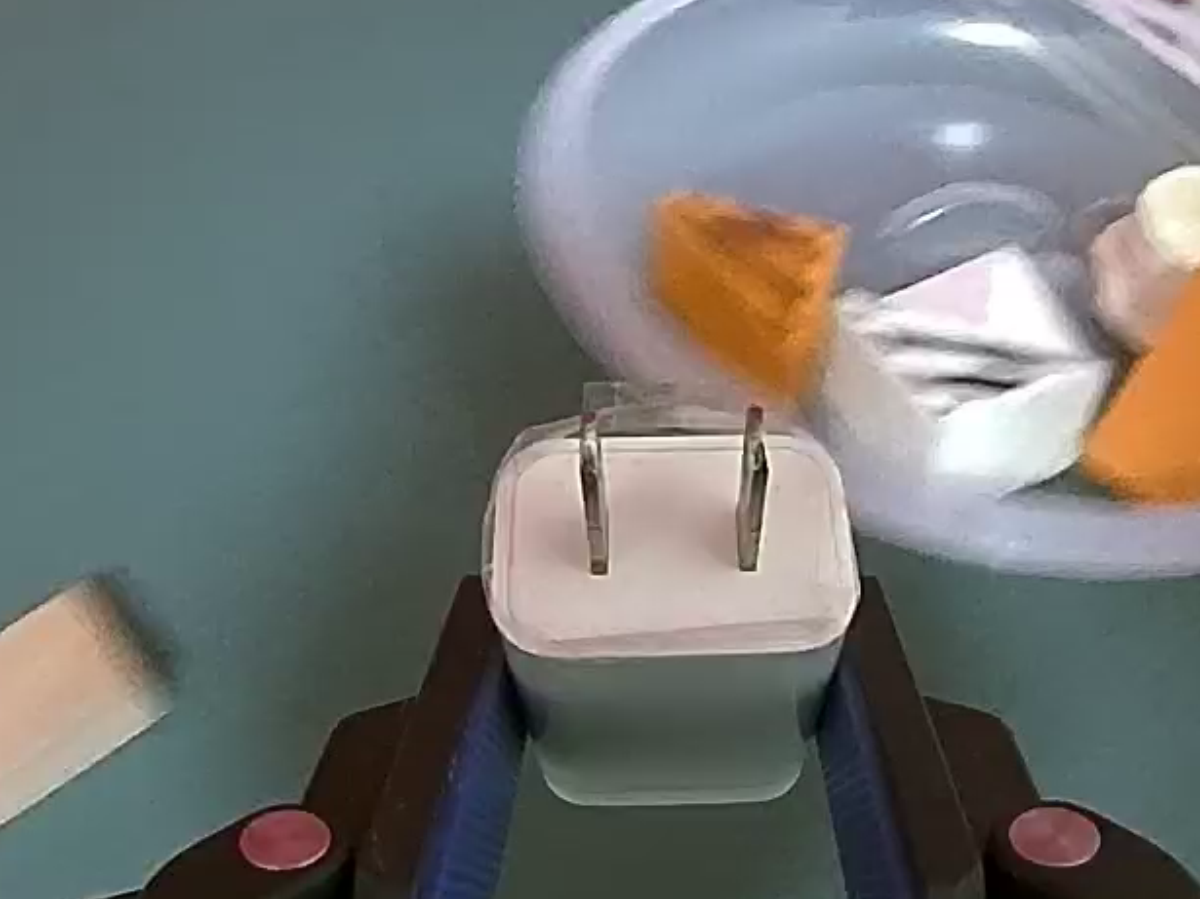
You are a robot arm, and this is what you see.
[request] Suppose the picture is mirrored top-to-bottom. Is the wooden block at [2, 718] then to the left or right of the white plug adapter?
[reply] Left
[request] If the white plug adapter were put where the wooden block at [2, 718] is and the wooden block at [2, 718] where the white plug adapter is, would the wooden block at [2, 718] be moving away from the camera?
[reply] No
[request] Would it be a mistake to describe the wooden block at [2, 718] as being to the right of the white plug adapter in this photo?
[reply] Yes
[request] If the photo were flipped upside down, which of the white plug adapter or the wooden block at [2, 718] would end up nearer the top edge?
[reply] The wooden block
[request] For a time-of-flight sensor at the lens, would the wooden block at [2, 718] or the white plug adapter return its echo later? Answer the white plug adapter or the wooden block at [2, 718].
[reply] The wooden block
